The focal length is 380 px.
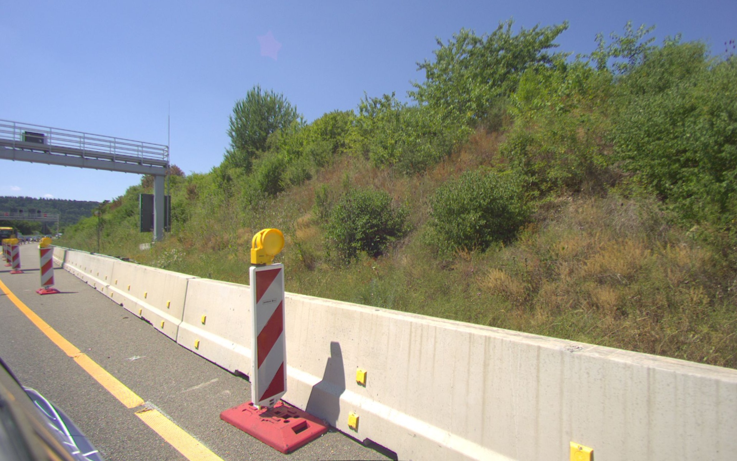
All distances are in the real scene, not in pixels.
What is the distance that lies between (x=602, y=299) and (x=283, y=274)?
25.6 feet

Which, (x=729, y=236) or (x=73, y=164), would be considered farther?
(x=73, y=164)

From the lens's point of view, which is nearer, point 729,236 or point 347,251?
point 729,236

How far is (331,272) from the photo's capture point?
10.3m

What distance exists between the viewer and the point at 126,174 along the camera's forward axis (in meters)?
24.2

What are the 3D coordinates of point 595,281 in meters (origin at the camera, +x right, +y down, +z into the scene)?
(3.74, 0.82, 6.15)

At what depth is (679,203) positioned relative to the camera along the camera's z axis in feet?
19.9

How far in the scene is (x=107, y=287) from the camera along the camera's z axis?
1002 cm

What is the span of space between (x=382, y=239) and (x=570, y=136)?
5461 mm

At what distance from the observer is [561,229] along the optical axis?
25.4ft

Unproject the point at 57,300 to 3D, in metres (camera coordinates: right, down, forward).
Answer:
(-7.69, 1.74, 9.66)

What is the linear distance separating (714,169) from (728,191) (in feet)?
1.78

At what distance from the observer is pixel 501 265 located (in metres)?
7.10

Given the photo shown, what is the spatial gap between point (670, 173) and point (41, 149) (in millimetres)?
27321

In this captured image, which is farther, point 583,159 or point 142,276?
point 583,159

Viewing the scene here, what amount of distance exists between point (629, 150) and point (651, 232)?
11.6 ft

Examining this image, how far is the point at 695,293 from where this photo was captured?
17.6 feet

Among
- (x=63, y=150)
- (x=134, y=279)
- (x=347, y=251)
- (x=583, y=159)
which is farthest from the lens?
(x=63, y=150)

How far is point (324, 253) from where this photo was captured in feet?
37.0

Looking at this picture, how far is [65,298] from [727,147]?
14368 mm

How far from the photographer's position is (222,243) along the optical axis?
17135 millimetres

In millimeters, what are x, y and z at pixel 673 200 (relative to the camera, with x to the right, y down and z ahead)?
(5464, -490, 6743)

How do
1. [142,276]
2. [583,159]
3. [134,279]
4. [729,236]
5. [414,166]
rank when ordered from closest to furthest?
[729,236] < [142,276] < [134,279] < [583,159] < [414,166]
